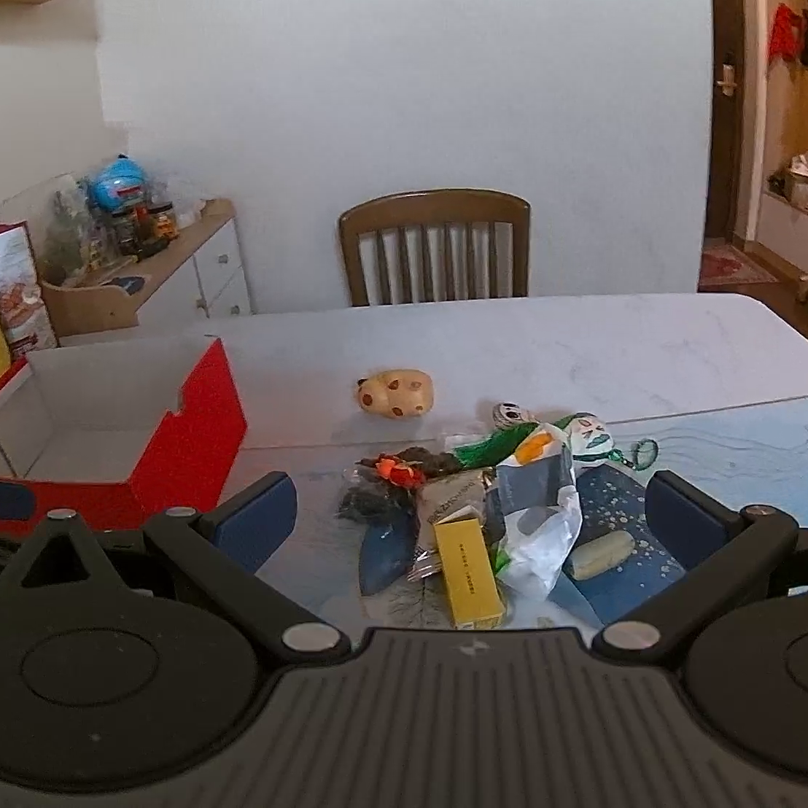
How far away from the viewer does the little spotted toy animal sit, in centimetres?
Answer:
51.2 centimeters
Measure the little spotted toy animal for me, longest side. Answer in centimetres.
Answer:
7.4 centimeters
Planning a pinch grasp: is the little spotted toy animal narrower than the 2 centimeters finger gap? Yes or no?
Answer:
No
